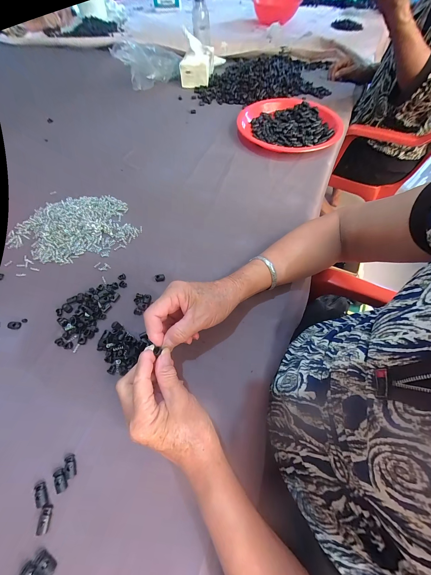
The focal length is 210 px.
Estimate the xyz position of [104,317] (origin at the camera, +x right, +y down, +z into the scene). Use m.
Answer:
(-0.170, 0.045, 0.327)

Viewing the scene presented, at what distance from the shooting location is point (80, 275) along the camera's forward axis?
0.365m

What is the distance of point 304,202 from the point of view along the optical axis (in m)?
0.444

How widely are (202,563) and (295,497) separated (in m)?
0.123

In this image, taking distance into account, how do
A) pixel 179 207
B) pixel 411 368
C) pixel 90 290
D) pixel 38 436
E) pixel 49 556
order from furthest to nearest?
pixel 179 207, pixel 90 290, pixel 38 436, pixel 49 556, pixel 411 368

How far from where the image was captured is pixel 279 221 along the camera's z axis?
1.376 feet

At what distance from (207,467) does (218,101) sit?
34.93 inches

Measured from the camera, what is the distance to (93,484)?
236 mm

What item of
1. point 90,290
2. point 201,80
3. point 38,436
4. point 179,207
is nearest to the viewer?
point 38,436

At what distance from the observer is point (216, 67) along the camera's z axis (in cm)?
75.4

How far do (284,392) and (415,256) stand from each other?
242 millimetres

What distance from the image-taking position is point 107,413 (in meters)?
0.267

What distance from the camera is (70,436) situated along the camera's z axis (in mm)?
255

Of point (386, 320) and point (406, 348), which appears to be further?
point (386, 320)

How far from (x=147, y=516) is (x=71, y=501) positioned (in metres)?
0.082

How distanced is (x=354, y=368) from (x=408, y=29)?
0.735m

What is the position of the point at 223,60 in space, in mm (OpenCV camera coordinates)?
(29, -845, 797)

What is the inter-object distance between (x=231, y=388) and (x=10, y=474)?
264 mm

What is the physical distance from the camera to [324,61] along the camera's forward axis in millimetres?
864

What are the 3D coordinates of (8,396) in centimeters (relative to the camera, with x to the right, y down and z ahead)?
(-26.6, 14.0, 27.5)

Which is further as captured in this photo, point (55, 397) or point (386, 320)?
point (55, 397)

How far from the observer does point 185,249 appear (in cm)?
40.0

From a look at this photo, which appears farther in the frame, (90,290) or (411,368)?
(90,290)
